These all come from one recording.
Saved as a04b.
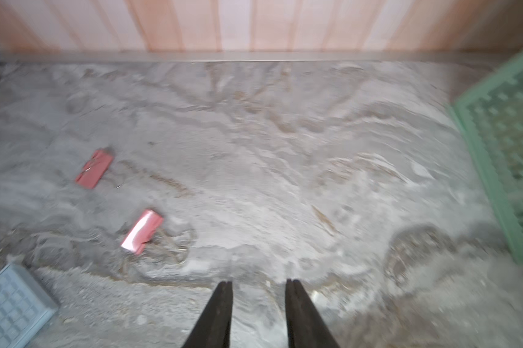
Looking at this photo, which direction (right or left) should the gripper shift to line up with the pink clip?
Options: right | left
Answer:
left
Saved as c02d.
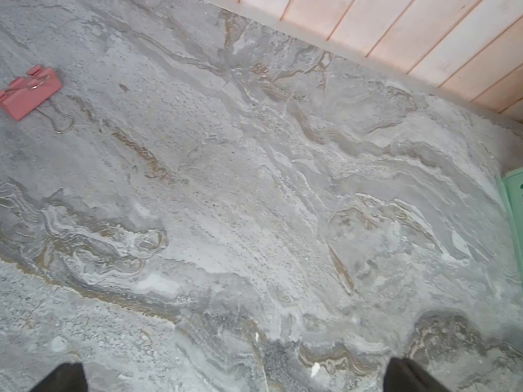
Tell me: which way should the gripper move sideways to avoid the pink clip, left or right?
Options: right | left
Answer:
right
